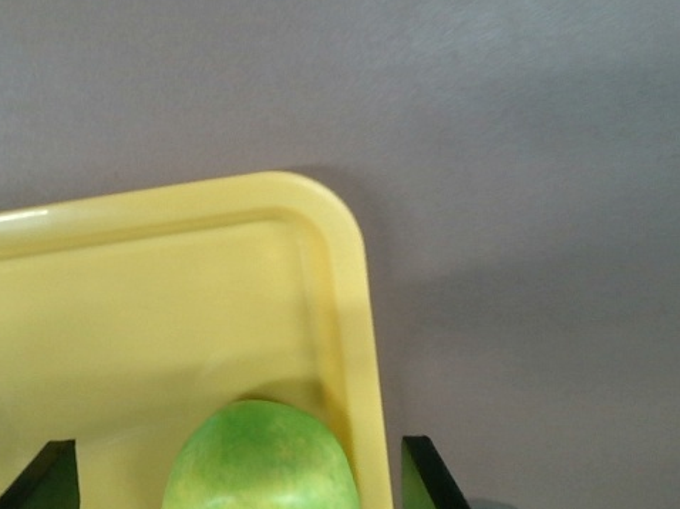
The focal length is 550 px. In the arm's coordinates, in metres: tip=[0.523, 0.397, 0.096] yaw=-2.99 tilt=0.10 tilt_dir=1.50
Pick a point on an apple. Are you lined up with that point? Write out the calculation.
Apple: pixel (262, 495)
Where the gripper would land: (255, 334)
Offset right in the picture ≈ 0.005 m
Offset up in the picture ≈ -0.037 m
Picture right, in the arm's axes = (cos(yaw), sin(yaw)) = (cos(-2.99), sin(-2.99)) = (-0.989, -0.151)
Picture up, in the arm's axes = (-sin(yaw), cos(yaw)) = (0.151, -0.989)
Move = offset right × picture right + offset up × picture up = 0.005 × (-0.989, -0.151) + (-0.037) × (0.151, -0.989) = (-0.011, 0.036) m
New position = tip + move = (0.523, 0.397) + (-0.011, 0.036) = (0.512, 0.433) m
Distance to move = √((-0.011)² + 0.036²) = 0.038 m
Lined up (within 0.02 m)? 0.038 ≥ 0.02, so no
